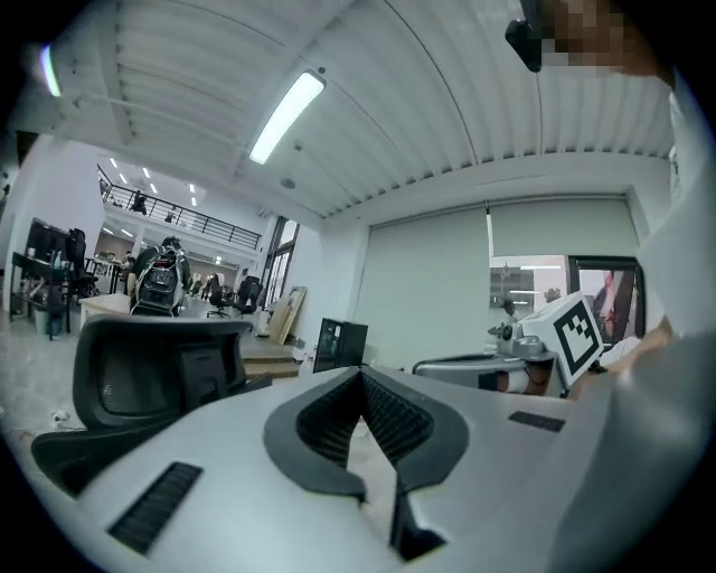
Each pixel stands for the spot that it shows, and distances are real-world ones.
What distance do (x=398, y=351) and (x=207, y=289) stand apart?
25.130ft

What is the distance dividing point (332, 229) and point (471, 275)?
2.515 meters

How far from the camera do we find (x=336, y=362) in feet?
5.431

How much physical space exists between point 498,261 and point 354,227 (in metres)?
2.157

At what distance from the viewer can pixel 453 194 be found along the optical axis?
1706mm

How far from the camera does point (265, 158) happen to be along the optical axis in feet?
4.581

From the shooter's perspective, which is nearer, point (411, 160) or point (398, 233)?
point (411, 160)

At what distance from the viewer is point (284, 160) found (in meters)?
1.815

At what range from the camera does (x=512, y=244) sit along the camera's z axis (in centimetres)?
141.4

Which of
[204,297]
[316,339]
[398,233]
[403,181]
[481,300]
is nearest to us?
[481,300]

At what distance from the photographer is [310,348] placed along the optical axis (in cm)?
287.7

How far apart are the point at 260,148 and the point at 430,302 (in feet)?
8.192

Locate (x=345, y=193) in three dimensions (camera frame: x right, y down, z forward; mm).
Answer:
(-210, -1473, 2450)

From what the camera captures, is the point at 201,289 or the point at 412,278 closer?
the point at 412,278

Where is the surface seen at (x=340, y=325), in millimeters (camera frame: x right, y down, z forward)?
(-187, 404, 1736)

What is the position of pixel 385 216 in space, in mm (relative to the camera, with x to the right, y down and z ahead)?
(414, -1083, 2475)

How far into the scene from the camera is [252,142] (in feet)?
4.598

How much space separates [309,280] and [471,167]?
10.529 ft

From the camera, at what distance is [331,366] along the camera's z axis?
66.21 inches

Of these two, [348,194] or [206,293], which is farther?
[206,293]

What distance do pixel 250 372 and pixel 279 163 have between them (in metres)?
2.874

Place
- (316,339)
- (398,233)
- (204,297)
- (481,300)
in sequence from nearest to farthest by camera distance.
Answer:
(481,300) < (398,233) < (316,339) < (204,297)

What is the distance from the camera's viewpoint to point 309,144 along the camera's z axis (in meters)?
1.571
